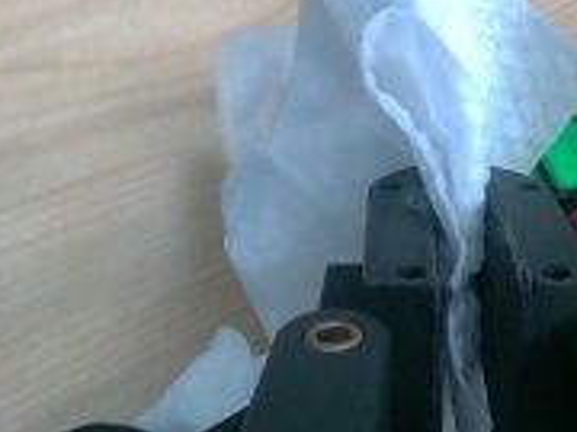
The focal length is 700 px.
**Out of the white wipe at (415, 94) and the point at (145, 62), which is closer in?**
The white wipe at (415, 94).

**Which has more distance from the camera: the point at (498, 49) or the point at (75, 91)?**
The point at (75, 91).

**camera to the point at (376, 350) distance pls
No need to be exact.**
Around 0.05 m.

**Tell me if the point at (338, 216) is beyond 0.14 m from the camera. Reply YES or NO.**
NO.

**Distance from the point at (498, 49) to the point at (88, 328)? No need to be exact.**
Around 0.10 m.

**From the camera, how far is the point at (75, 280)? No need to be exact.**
Around 0.15 m.

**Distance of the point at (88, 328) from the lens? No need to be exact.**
Around 0.15 m.

